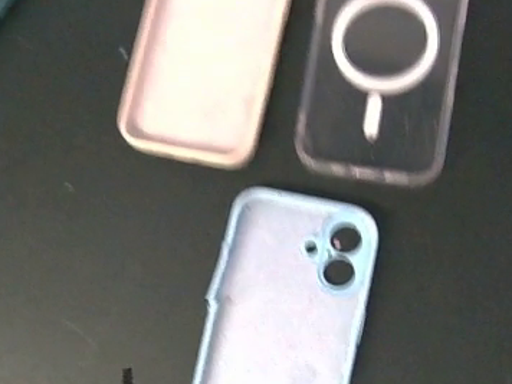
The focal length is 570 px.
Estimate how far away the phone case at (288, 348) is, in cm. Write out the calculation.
Actual span ≈ 7.8 cm
Opposite edges: (205, 330), (353, 363)
Span in the image = √((353 - 205)² + (363 - 330)²) = 152 px
Distance = focal length × actual span / span in the image = 570 × 7.8 / 152 = 29.2 cm
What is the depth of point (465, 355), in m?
0.28
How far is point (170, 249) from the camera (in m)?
0.31
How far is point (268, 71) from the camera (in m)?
0.30
